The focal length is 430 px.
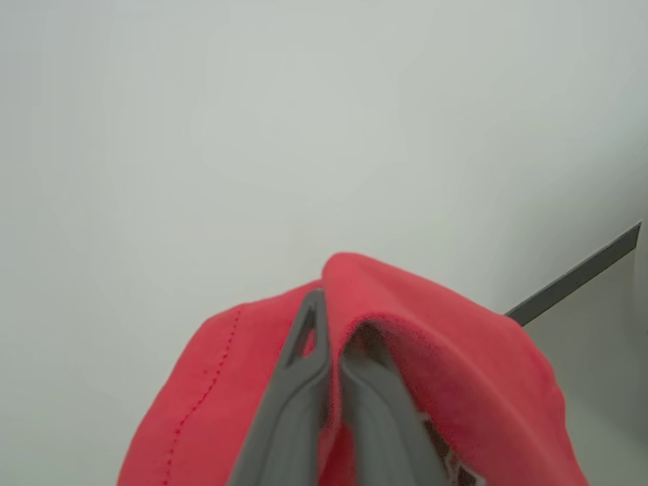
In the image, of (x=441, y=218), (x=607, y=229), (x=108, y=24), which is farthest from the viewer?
(x=607, y=229)

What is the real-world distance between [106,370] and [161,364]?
68mm

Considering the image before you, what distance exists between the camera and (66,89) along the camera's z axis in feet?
1.518

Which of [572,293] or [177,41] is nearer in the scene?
[177,41]

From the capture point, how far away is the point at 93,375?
21.73 inches

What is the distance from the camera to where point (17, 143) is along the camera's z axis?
46.1 cm

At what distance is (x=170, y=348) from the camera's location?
1.894 feet

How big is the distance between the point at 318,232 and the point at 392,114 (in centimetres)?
19.1

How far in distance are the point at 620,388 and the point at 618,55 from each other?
54.7 cm

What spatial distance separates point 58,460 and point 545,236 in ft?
2.809

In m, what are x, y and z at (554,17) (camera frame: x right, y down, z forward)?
(0.345, -0.338, 0.632)

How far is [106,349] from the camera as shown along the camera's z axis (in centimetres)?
54.9

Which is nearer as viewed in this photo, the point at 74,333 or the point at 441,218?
the point at 74,333

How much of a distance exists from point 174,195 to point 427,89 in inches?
14.46

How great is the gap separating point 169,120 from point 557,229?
2.221 ft

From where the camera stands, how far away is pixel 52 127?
0.468 meters

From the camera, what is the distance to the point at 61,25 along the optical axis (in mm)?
445

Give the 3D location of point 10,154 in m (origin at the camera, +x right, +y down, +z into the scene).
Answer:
(-0.334, -0.094, 0.462)

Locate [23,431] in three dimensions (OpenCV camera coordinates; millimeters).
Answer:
(-392, 245, 539)

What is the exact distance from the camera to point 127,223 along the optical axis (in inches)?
20.40

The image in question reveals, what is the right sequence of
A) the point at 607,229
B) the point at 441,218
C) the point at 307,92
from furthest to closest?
the point at 607,229 > the point at 441,218 > the point at 307,92

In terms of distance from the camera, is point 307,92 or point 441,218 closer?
point 307,92

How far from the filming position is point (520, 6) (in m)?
0.608
